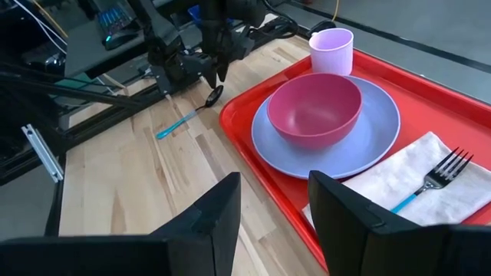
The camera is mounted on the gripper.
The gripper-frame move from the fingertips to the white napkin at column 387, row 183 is 19.1 centimetres right, 13.3 centimetres down and 21.9 centimetres forward.
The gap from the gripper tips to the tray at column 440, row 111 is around 45.0 centimetres.
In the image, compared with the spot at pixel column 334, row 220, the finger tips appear higher.
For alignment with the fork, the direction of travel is right.
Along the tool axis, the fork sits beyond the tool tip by 20.9 centimetres.
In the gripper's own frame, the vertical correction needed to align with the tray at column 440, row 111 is 4.9 centimetres down.
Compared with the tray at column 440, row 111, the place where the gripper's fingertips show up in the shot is lower.
